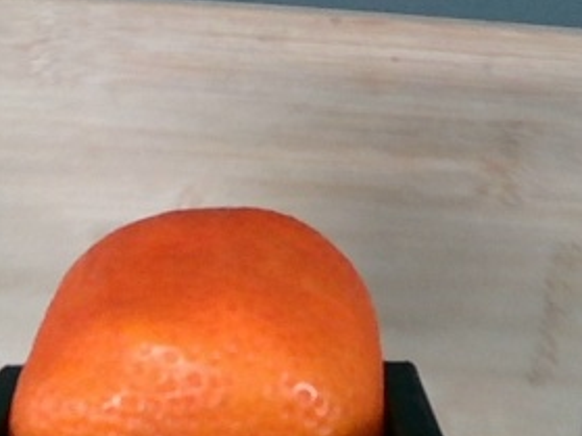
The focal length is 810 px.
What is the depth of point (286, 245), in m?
0.15
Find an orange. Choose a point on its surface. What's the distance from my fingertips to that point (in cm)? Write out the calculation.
Where the fingertips would meet: at (210, 433), depth ~ 16.4 cm
Orange: at (199, 407), depth ~ 12.1 cm
Forward = object depth - fingertip depth = 12.1 - 16.4 = -4.3 cm
Right of the fingertips ~ 0.1 cm
Down from the fingertips ~ -2.0 cm
Total distance = sqrt(forward**2 + right**2 + down**2) = sqrt((-4.3)**2 + 0.1**2 + (-2.0)**2) = 4.7 cm
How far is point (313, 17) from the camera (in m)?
0.31
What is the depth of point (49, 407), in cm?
12.5
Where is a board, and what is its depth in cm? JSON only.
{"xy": [211, 163], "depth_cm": 32.3}
